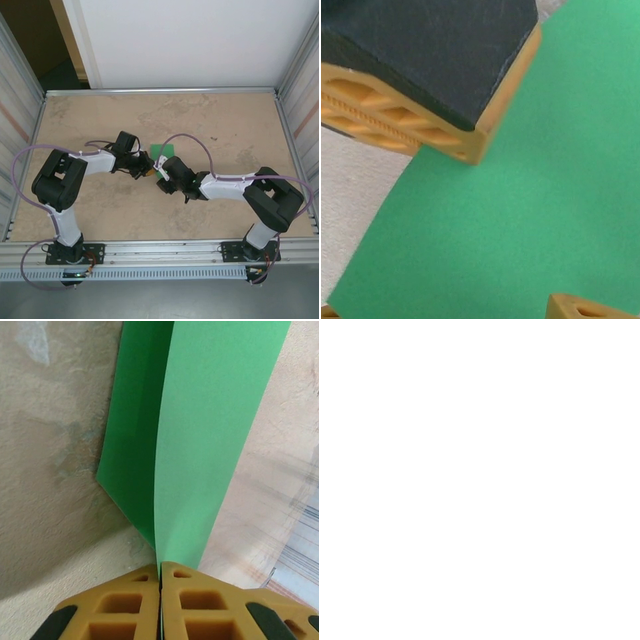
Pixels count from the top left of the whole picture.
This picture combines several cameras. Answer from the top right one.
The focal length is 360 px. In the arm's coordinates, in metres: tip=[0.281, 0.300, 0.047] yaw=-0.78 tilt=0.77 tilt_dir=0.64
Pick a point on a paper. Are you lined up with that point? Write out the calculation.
Paper: at (556, 192)
Where the gripper would land if it went straight down: (455, 307)
Offset right in the picture ≈ 0.038 m
Offset up in the picture ≈ 0.040 m
Picture right, in the arm's axes = (cos(yaw), sin(yaw)) = (cos(-0.78), sin(-0.78)) = (0.711, -0.703)
Picture up, in the arm's axes = (-sin(yaw), cos(yaw)) = (0.703, 0.711)
Move = offset right · picture right + offset up · picture up = 0.038 · (0.711, -0.703) + 0.040 · (0.703, 0.711) = (0.055, 0.002) m
Target = tip + move = (0.281, 0.300) + (0.055, 0.002) = (0.336, 0.302) m
Length of the move = √(0.055² + 0.002²) = 0.055 m
Lined up (within 0.02 m)? 0.055 ≥ 0.02, so no
